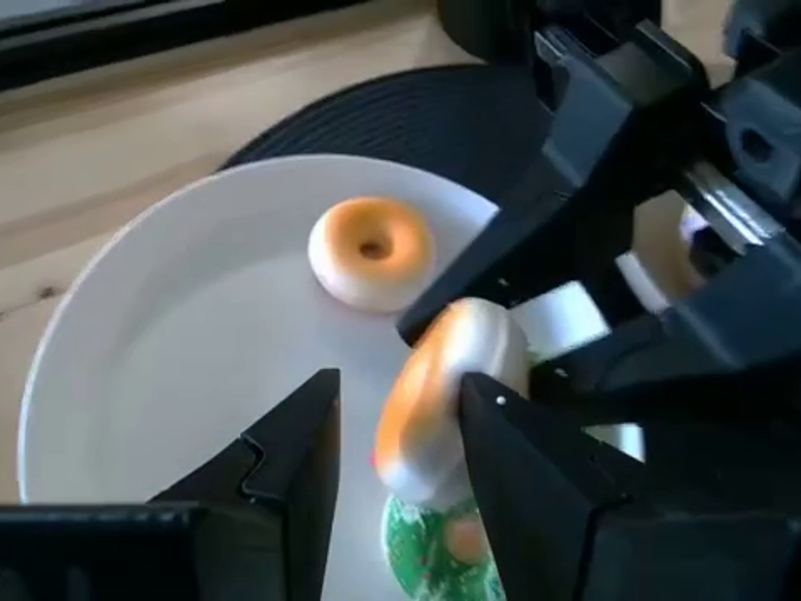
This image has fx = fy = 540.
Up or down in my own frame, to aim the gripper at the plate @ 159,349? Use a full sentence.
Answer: For pointing at the plate @ 159,349, the required vertical shift in the end effector's frame is down.
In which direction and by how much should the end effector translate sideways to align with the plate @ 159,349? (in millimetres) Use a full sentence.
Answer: The lateral offset of the plate @ 159,349 from the gripper fingertips is 84 millimetres left.
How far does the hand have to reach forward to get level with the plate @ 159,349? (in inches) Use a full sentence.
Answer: Depth-wise, along the approach, the plate @ 159,349 lies in front of the fingers by 3.2 inches.
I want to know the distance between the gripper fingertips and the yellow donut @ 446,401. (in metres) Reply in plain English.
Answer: Straight-line range from the fingertips to the yellow donut @ 446,401: 0.009 metres.
